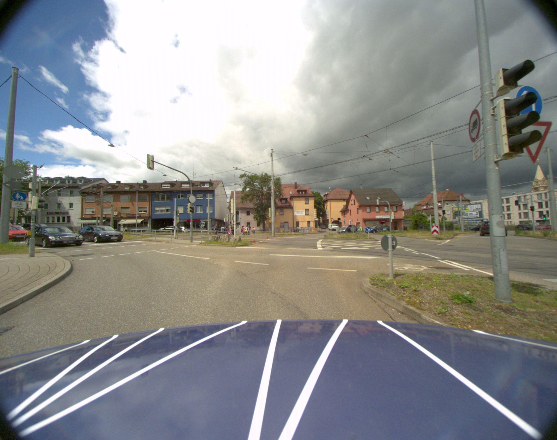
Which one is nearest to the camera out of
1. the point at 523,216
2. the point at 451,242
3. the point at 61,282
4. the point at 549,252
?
the point at 61,282

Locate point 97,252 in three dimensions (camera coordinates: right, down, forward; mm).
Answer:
(-10800, 1826, 11575)

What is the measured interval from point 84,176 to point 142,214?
58.3 feet

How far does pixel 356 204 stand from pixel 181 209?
4192cm

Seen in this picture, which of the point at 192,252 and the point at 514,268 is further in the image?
the point at 192,252

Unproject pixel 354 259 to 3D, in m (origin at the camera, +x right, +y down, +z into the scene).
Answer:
(3.45, 1.72, 9.02)

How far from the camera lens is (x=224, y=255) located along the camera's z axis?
33.5 ft

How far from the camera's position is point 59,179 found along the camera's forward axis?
4574 cm

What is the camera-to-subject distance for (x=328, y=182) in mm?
16445

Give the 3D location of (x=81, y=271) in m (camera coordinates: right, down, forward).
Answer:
(-7.23, 1.80, 7.14)

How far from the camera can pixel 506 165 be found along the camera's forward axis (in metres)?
2.73

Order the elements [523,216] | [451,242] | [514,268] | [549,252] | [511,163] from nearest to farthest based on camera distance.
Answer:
[511,163] < [514,268] < [549,252] < [451,242] < [523,216]

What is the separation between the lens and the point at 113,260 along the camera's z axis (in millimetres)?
9218

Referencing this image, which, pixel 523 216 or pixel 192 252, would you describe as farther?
pixel 523 216

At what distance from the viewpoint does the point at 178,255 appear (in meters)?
10.7

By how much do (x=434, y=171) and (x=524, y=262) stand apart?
687 inches

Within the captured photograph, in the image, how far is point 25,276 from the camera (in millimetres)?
5986

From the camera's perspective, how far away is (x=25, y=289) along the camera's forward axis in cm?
488

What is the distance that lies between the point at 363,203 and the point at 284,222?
63.2 feet

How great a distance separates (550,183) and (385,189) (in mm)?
28097

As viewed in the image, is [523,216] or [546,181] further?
[523,216]

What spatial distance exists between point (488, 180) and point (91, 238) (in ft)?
77.9

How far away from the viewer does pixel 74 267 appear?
7.77 meters
